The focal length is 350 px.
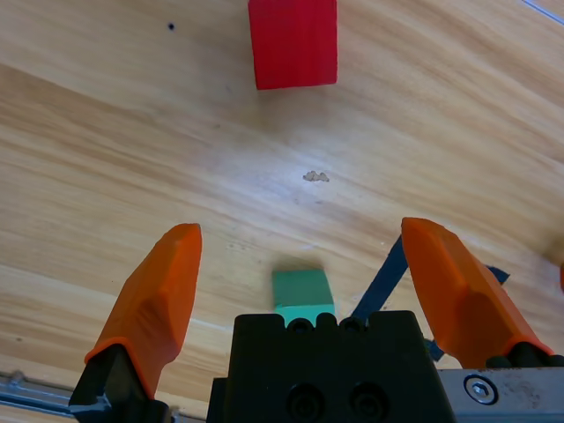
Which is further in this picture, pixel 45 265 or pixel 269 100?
pixel 45 265

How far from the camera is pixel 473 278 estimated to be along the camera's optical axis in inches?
3.81

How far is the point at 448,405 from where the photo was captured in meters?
0.061

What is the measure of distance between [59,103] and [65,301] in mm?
150

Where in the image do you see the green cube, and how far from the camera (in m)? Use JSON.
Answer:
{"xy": [301, 295], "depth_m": 0.235}

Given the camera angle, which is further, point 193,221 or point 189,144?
point 193,221

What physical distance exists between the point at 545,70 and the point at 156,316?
9.96 inches

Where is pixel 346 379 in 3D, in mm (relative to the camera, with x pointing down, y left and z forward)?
(32, -13, 66)

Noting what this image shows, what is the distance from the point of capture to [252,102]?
208 mm

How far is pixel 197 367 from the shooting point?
299mm

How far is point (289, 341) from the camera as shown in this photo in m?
0.074

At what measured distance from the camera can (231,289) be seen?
266mm

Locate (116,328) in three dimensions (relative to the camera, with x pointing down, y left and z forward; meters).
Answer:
(0.028, 0.040, 0.084)

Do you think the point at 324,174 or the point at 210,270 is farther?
the point at 210,270

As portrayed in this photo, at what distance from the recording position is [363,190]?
0.776ft

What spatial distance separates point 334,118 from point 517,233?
16.7 centimetres

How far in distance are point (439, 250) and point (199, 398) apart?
0.948 feet

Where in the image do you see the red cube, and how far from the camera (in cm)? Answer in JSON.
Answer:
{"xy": [293, 42], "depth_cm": 15.9}

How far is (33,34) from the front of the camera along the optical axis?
18.7 centimetres
